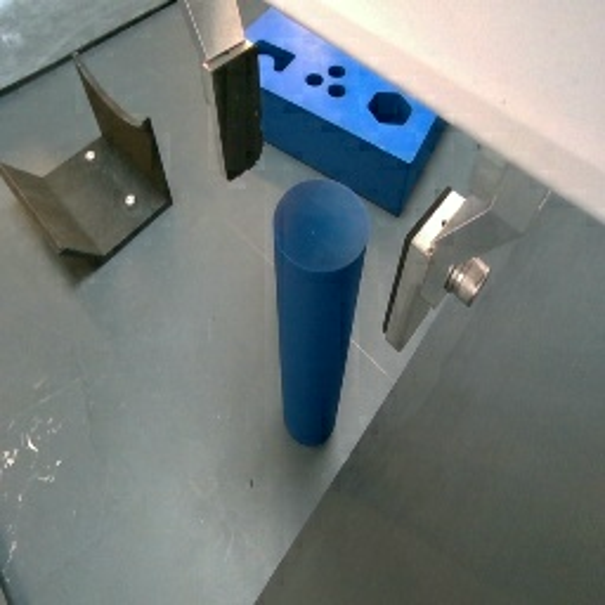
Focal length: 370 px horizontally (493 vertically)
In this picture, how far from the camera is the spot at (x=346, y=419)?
approx. 27 cm
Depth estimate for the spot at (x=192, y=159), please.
approx. 40 cm
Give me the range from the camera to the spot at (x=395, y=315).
approx. 13 cm
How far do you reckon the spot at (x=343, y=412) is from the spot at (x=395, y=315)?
approx. 16 cm
